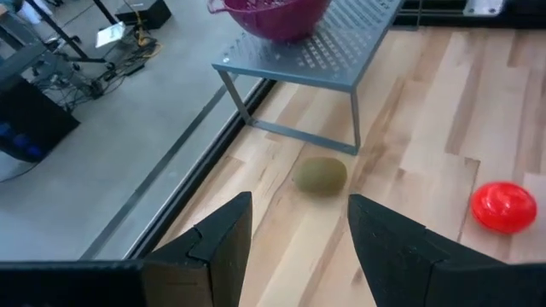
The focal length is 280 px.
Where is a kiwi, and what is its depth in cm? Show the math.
Location: (321, 176)
Edges: (293, 177), (346, 177)
Size in the image = 346 − 293 = 53 px
Physical size ≈ 7.0 cm
Depth = focal length × physical size ÷ size in the image = 280 × 7.0 ÷ 53 = 37.0 cm
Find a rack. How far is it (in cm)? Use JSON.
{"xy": [341, 51], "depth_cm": 33.6}
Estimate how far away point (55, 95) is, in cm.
236.1
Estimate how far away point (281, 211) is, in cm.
38.9
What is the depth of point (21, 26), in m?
2.299
